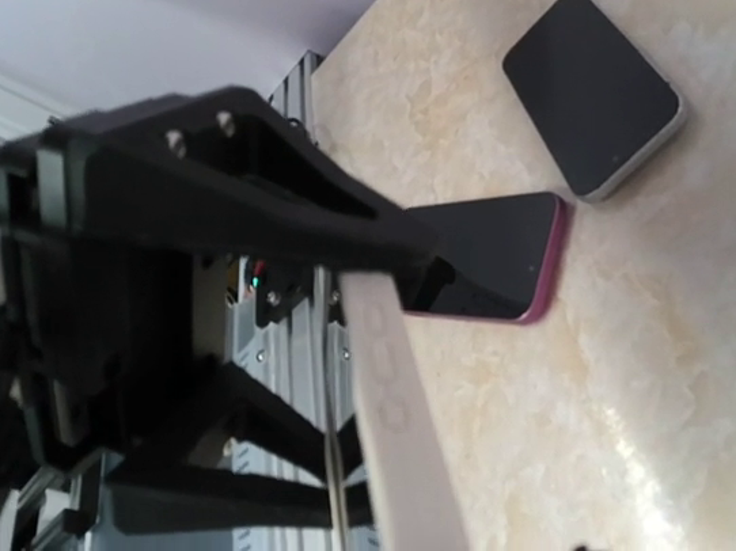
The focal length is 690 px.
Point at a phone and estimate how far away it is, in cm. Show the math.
Location: (599, 102)
Endpoints: (541, 136), (636, 48)
Span in pixels = √((636 - 541)² + (136 - 48)²) = 129 px
Physical span ≈ 6.9 cm
Distance = focal length × physical span / span in pixels = 690 × 6.9 / 129 = 36.9 cm
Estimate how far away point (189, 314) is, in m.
0.201
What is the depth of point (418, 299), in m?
0.408
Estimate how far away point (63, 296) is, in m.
0.151
